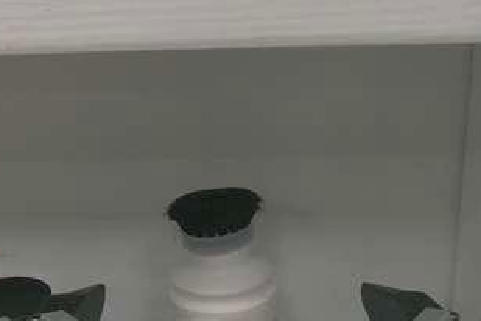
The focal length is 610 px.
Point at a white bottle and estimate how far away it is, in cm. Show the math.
Position in the image: (223, 290)
Opposite edges: (174, 271), (272, 268)
Apparent size = √((272 − 174)² + (271 − 268)²) = 98 px
True size ≈ 3.5 cm
Distance from the camera = focal length × true size / apparent size = 610 × 3.5 / 98 = 21.8 cm
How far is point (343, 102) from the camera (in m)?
0.241
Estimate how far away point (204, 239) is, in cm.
21.2
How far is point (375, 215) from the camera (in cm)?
25.2
